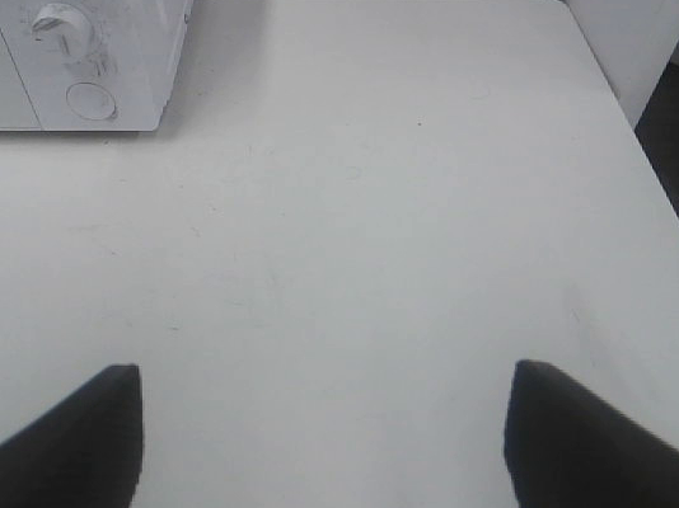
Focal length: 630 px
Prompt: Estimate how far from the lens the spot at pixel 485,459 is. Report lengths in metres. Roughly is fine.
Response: 0.35 m

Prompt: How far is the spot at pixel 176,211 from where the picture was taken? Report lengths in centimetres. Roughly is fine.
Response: 47 cm

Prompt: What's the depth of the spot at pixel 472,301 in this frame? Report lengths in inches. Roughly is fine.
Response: 17 in

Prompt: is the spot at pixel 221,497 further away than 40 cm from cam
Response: No

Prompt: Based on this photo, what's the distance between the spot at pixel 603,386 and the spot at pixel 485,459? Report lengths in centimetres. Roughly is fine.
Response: 9 cm

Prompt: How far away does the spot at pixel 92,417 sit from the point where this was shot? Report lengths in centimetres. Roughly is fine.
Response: 9 cm

